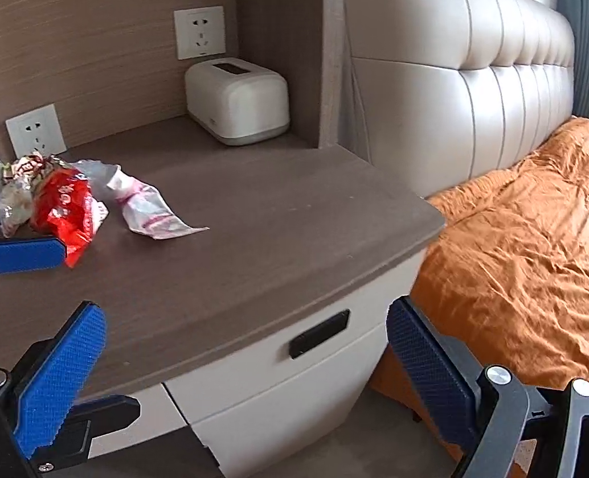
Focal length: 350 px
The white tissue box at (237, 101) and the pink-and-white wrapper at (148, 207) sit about 18.5 centimeters from each other.
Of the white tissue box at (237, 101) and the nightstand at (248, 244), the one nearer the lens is the nightstand.
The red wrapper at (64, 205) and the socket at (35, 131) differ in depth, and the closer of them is the red wrapper.
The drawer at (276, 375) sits 37.5 centimeters from the camera.
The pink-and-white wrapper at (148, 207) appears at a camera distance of 34.8 centimeters.
